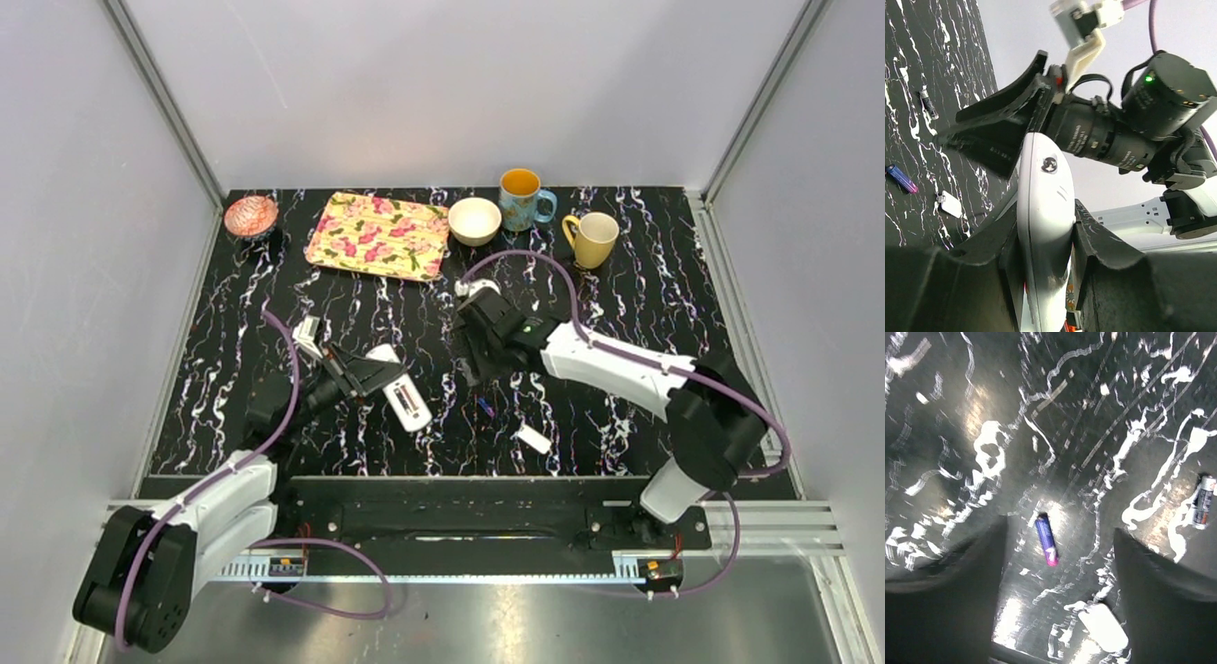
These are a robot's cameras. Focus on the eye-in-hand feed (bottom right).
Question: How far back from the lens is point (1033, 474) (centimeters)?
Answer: 21.9 cm

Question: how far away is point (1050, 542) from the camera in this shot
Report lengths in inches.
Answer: 9.0 in

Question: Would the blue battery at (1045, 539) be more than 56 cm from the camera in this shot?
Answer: no

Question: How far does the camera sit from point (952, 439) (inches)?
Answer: 8.5 in

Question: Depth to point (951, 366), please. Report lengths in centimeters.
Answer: 20.0 cm

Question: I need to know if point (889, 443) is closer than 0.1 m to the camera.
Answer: no

